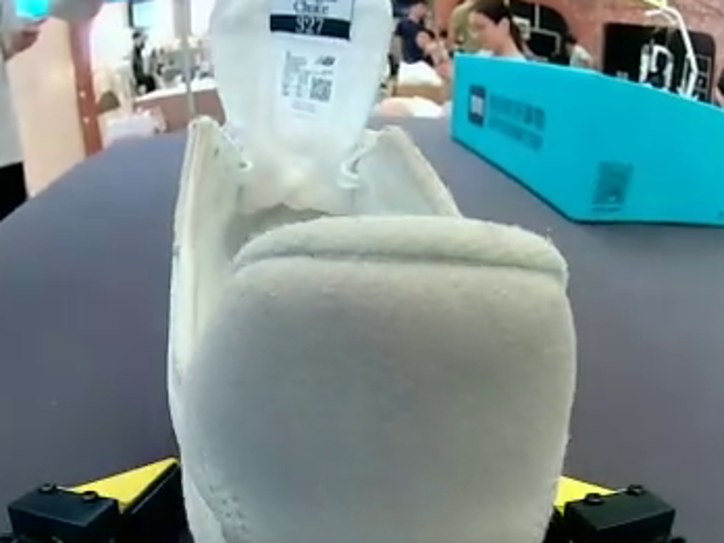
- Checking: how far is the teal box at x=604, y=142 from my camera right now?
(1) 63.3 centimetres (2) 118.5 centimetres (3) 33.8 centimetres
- 3
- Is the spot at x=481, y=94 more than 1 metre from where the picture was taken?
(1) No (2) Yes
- 1
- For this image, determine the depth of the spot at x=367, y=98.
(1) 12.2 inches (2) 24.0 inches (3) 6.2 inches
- 3
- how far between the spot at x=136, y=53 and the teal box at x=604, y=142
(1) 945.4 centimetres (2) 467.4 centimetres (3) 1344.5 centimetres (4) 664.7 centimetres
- 2
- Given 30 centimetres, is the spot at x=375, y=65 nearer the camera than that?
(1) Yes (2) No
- 1
